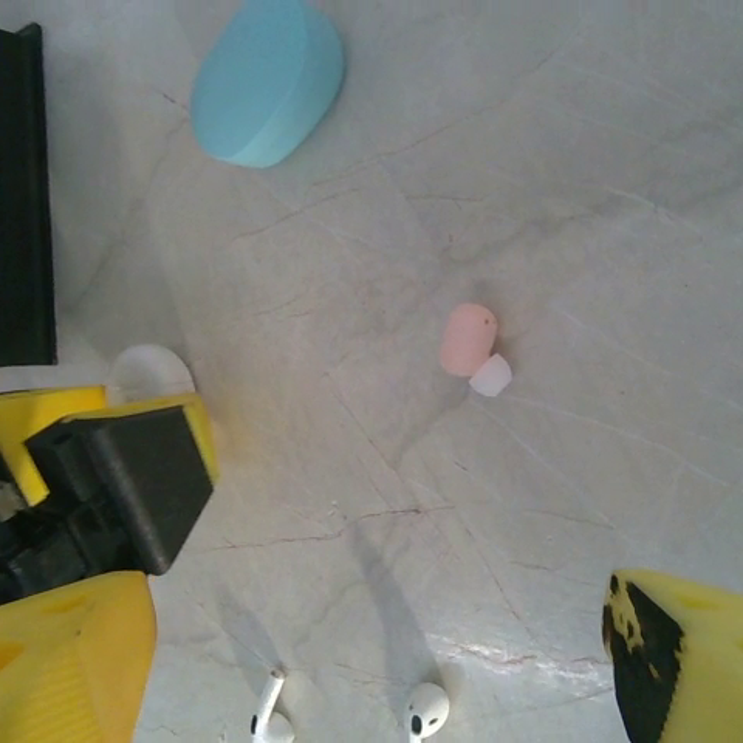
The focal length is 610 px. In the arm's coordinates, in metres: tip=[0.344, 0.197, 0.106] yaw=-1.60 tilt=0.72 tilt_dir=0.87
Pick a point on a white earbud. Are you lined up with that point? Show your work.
White earbud: pixel (427, 711)
Where the gripper would land if it went straight down: (569, 484)
Gap right in the picture ≈ -0.047 m
Gap up in the picture ≈ -0.081 m
Picture right, in the arm's axes = (cos(yaw), sin(yaw)) = (cos(-1.60), sin(-1.60)) = (-0.029, -1.000)
Picture up, in the arm's axes = (-sin(yaw), cos(yaw)) = (1.000, -0.029)
Move = gap right · picture right + gap up · picture up = -0.047 · (-0.029, -1.000) + (-0.081) · (1.000, -0.029) = (-0.080, 0.049) m
New position = tip + move = (0.344, 0.197) + (-0.080, 0.049) = (0.264, 0.246) m
Length of the move = √((-0.080)² + 0.049²) = 0.094 m
Lined up (within 0.02 m)? 0.094 ≥ 0.02, so no
